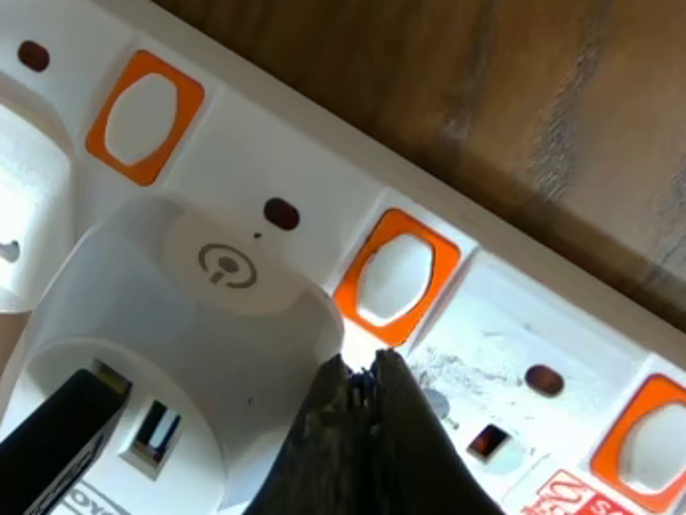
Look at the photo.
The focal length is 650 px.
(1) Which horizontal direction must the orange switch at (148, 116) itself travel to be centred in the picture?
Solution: right
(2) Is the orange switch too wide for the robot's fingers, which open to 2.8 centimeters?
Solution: no
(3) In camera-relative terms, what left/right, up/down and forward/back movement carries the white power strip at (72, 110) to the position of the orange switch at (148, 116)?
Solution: right: 1.5 centimeters; down: 0.1 centimeters; back: 0.3 centimeters
